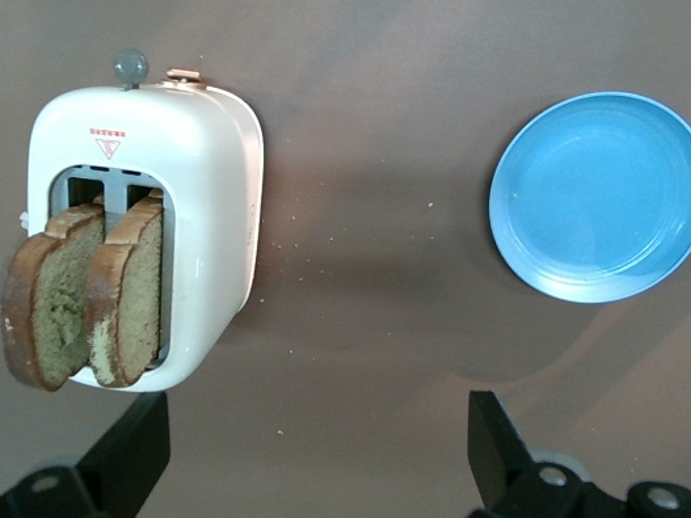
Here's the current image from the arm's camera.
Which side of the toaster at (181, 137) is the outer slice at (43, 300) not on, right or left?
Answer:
right
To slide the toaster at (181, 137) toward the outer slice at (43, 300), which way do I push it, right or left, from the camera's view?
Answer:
left
